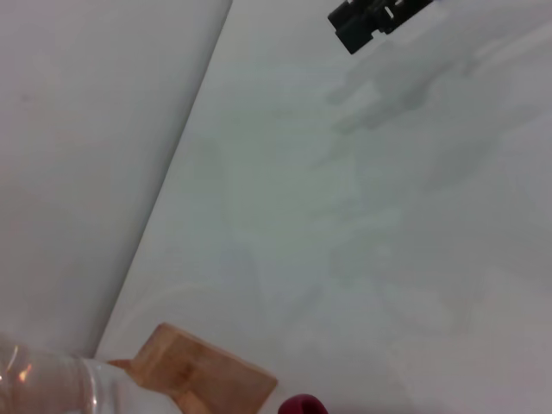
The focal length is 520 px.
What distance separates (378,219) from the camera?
40.4 cm

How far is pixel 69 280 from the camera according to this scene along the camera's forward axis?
442mm

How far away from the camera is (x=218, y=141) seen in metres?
0.516

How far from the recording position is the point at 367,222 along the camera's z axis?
0.406m

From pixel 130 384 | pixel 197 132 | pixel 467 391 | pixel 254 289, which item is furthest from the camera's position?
pixel 197 132

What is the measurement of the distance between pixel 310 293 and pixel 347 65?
219 mm

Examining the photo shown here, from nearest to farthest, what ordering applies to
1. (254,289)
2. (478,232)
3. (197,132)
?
(478,232) < (254,289) < (197,132)

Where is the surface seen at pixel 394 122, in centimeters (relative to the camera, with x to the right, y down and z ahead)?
(10.3, -7.3, 43.7)

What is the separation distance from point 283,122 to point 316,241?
13.2 centimetres

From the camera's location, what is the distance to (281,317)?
40.2 centimetres

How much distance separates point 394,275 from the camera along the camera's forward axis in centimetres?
37.9

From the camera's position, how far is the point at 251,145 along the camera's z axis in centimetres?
49.5

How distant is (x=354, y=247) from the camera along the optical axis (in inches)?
15.83

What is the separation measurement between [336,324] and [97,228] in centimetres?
22.6

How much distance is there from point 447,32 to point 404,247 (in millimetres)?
201

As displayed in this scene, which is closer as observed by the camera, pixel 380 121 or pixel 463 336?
pixel 463 336

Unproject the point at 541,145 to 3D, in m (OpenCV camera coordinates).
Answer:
(0.192, -0.046, 0.375)

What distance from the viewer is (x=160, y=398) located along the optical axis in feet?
0.911

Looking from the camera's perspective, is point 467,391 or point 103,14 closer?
point 467,391

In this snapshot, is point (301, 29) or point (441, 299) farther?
point (301, 29)

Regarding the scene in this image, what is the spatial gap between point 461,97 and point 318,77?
0.446ft

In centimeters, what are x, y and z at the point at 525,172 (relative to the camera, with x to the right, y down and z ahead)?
(17.9, -2.6, 37.1)
